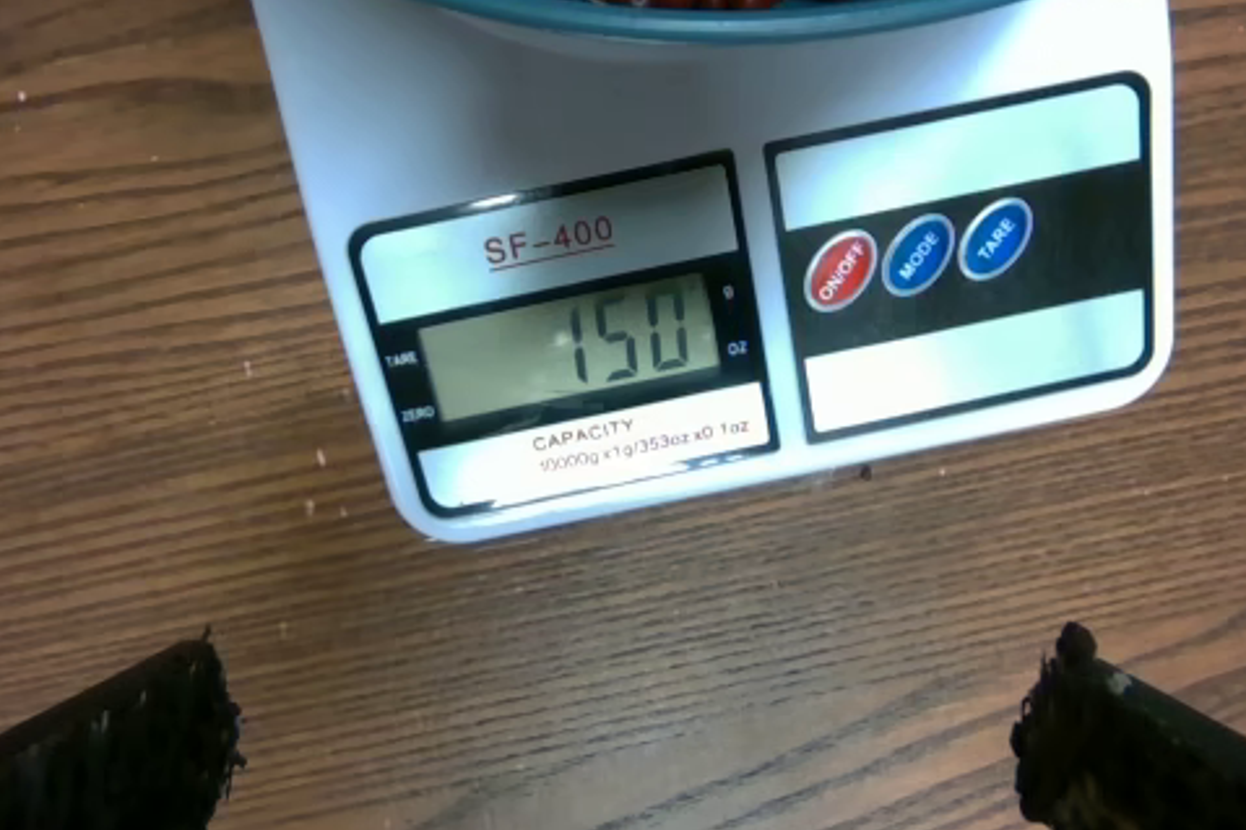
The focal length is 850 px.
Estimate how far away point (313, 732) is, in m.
0.183
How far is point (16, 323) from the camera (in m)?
0.166
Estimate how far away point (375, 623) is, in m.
0.180
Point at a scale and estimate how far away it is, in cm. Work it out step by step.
Location: (594, 133)
Endpoints: (313, 234), (1174, 234)
Size in pixels = 1174 − 313 = 861 px
Physical size ≈ 15.4 cm
Depth = focal length × physical size ÷ size in pixels = 850 × 15.4 ÷ 861 = 15.2 cm
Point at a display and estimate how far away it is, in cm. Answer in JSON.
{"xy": [568, 344], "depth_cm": 15.3}
